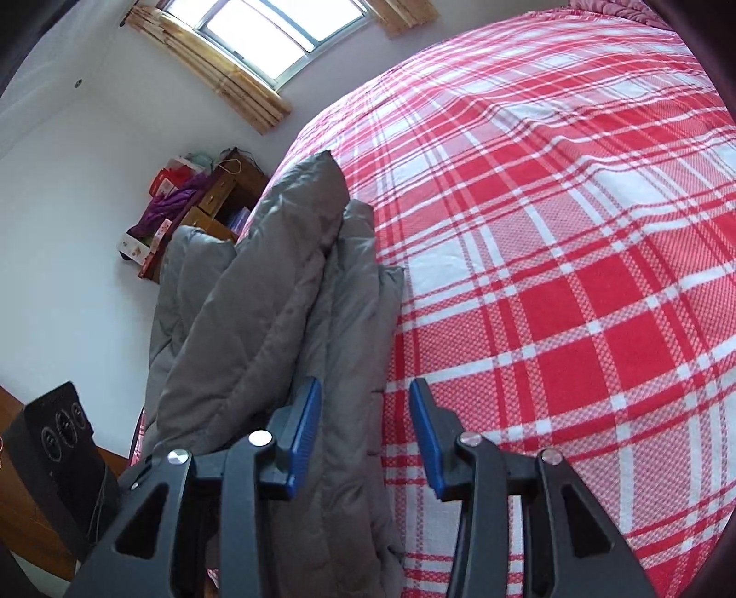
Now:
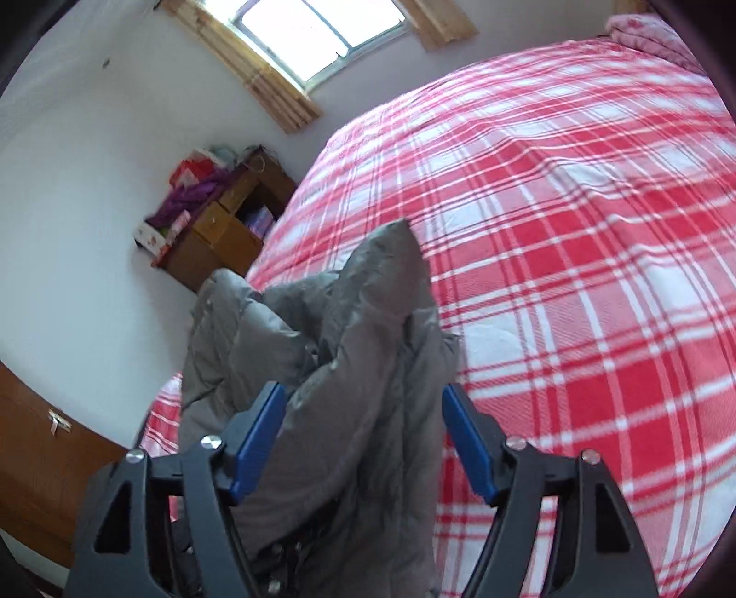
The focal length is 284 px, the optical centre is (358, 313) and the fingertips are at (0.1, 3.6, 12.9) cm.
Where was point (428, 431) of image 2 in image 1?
[354, 337]
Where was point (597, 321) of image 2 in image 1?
[548, 229]
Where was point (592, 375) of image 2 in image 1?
[548, 281]
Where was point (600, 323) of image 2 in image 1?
[551, 231]
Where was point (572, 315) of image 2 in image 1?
[518, 229]
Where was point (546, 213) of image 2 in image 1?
[490, 149]
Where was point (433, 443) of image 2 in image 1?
[361, 349]
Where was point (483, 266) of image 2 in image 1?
[428, 205]
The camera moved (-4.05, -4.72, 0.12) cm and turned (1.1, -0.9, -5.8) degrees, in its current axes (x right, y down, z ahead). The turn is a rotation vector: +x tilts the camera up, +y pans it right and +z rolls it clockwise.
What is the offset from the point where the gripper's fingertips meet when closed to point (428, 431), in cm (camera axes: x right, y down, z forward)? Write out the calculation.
Same point in image 1: (354, 337)
Lens distortion: too large to triangulate
Depth by eye ≈ 15.8 cm
Right of the camera ≈ 4.3 cm
Down from the camera ≈ 7.1 cm
From the fingertips = (right, down, depth) − fingertips = (4.3, 7.1, 15.8) − (0.1, 3.6, 12.9) = (4.2, 3.5, 2.9) cm
Would closing now pinch that exact spot? no
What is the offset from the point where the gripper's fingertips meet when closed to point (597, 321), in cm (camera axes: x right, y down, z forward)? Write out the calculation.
Same point in image 1: (548, 229)
Lens distortion: too large to triangulate
Depth by eye ≈ 15.7 cm
Right of the camera ≈ 18.1 cm
Down from the camera ≈ 0.6 cm
From the fingertips = (right, down, depth) − fingertips = (18.1, 0.6, 15.7) − (0.1, 3.6, 12.9) = (18.0, -3.0, 2.8) cm
Would closing now pinch that exact spot? no
